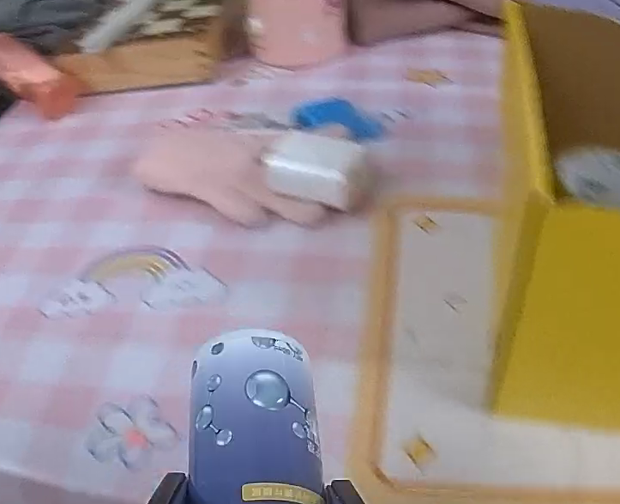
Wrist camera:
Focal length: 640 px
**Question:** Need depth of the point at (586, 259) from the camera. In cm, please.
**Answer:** In this image, the depth of the point at (586, 259) is roughly 20.5 centimetres.

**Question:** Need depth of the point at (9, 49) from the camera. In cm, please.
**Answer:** In this image, the depth of the point at (9, 49) is roughly 52.3 centimetres.

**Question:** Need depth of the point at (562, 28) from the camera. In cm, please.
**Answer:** In this image, the depth of the point at (562, 28) is roughly 35.1 centimetres.

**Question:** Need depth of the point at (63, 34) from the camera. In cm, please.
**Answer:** In this image, the depth of the point at (63, 34) is roughly 60.2 centimetres.

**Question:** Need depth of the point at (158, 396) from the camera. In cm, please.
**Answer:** In this image, the depth of the point at (158, 396) is roughly 29.1 centimetres.

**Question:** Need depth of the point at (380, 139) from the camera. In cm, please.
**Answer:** In this image, the depth of the point at (380, 139) is roughly 45.6 centimetres.

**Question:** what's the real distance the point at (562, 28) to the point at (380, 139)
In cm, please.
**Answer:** The real-world distance between the point at (562, 28) and the point at (380, 139) is approximately 15.7 centimetres.

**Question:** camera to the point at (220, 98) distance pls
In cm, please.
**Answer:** The point at (220, 98) sits 52.5 centimetres from the camera.

